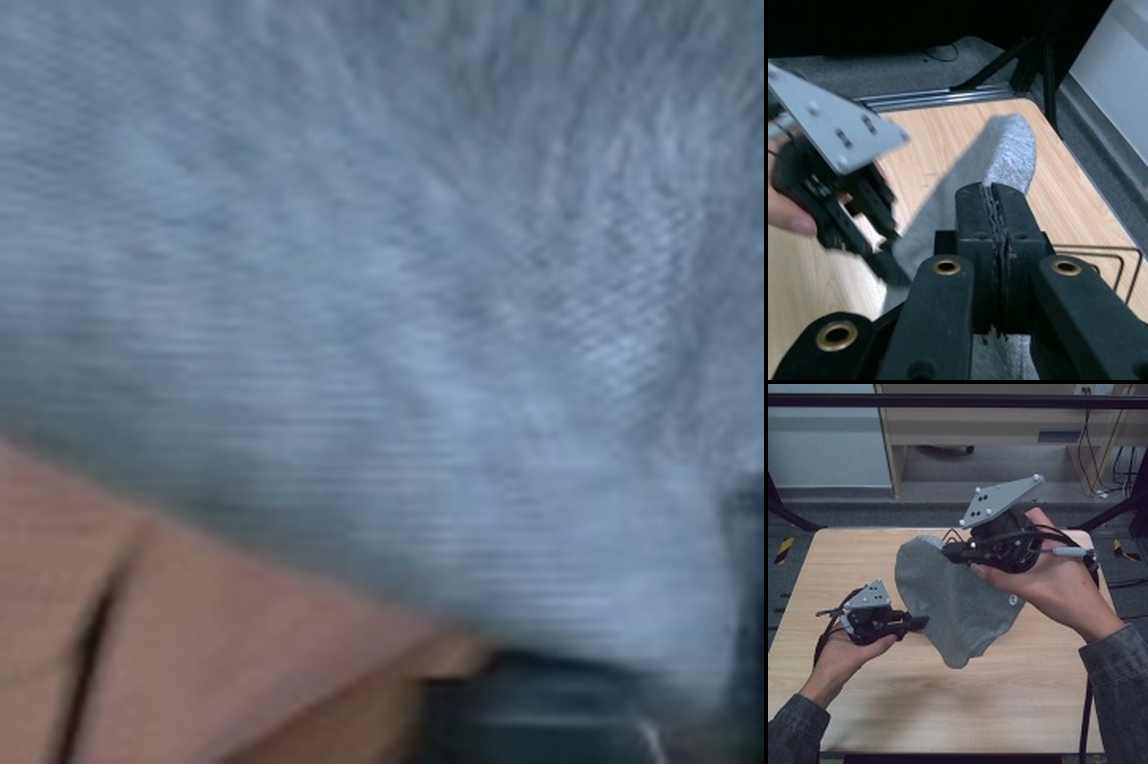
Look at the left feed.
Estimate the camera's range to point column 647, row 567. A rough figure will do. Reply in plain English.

I'd estimate 9 cm.

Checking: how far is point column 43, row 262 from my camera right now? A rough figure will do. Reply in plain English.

The camera is 8 cm from point column 43, row 262.

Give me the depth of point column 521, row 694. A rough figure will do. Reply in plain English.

9 cm from the camera.

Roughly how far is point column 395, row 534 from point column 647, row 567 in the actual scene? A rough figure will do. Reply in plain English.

About 2 cm apart.

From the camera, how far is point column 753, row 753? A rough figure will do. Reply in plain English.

It's 9 cm away.

